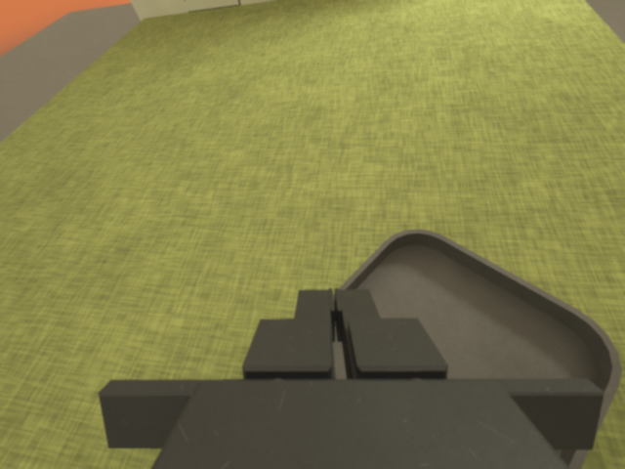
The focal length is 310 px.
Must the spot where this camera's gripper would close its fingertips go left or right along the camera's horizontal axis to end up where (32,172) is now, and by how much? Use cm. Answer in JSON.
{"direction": "left", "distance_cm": 34.9}

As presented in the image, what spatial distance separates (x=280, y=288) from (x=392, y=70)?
315mm

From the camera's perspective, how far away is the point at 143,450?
180mm

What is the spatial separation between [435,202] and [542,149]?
111 mm

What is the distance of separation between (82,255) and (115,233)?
33mm

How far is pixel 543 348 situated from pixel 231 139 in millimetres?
332

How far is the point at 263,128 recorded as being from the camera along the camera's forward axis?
0.357 meters

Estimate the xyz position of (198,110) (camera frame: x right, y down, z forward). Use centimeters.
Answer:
(-14.7, -16.0, 40.5)

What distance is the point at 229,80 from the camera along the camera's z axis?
443 mm

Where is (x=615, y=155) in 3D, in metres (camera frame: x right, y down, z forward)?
(0.246, -0.064, 0.254)

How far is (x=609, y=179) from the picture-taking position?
9.49 inches

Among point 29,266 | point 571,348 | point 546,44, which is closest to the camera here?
point 571,348

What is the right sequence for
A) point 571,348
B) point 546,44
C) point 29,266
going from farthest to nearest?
point 546,44 → point 29,266 → point 571,348

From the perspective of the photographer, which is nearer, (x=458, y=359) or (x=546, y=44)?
(x=458, y=359)

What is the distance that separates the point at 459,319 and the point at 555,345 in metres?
0.050

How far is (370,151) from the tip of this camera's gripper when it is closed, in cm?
19.8

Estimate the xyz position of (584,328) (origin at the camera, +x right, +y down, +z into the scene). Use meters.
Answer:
(0.149, 0.052, 0.171)

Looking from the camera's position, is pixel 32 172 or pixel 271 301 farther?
pixel 32 172

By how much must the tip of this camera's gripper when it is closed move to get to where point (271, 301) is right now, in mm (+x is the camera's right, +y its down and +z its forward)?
(-39, 16, 76)

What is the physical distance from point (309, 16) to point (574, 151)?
473 mm

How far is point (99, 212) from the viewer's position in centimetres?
31.4

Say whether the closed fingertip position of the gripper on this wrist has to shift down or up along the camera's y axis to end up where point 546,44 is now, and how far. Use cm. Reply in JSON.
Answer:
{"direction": "up", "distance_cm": 25.6}

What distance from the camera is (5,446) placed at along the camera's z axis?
0.194m

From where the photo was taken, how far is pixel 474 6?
1.514 ft

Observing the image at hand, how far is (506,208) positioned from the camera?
0.240 m

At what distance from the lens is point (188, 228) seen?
0.281 m
